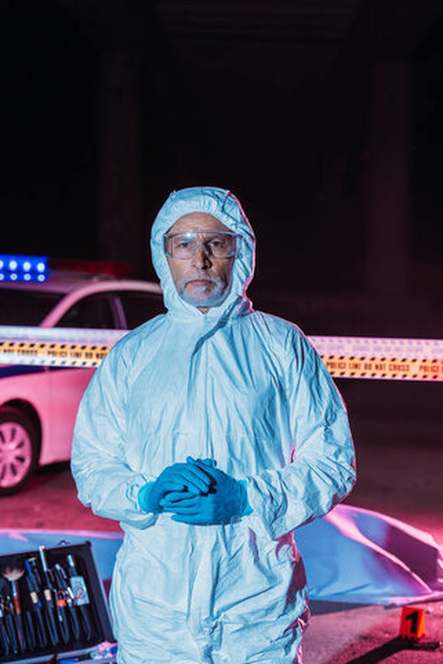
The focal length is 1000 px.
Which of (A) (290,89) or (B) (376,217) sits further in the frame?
(A) (290,89)

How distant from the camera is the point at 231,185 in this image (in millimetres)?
47468

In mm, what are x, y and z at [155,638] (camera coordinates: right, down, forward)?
(-173, 798, 2608)

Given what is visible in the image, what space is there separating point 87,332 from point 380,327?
17357 millimetres

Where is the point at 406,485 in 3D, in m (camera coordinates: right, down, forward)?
(1.53, 1.26, 8.24)

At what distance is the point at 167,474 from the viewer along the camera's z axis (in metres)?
2.41

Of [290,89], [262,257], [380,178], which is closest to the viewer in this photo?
[380,178]

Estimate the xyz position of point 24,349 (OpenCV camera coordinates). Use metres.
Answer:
(-1.07, 0.10, 5.44)

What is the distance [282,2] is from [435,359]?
1495cm

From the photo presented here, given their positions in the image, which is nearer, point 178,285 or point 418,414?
point 178,285

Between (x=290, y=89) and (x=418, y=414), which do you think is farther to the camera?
(x=290, y=89)

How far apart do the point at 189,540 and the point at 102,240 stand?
66.2 feet

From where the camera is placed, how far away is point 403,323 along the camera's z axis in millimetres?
22656

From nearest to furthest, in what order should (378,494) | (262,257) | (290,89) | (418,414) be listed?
(378,494)
(418,414)
(290,89)
(262,257)

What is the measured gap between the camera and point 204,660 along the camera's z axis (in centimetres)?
257

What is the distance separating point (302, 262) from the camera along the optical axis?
1788 inches

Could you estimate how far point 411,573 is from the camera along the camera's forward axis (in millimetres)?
5381

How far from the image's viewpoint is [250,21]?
20687mm

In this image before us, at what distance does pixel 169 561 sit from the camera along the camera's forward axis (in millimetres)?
2599

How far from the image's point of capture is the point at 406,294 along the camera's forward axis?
80.6 feet

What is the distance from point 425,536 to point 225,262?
139 inches

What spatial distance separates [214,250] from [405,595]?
3.12 meters

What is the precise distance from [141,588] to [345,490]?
0.59 metres
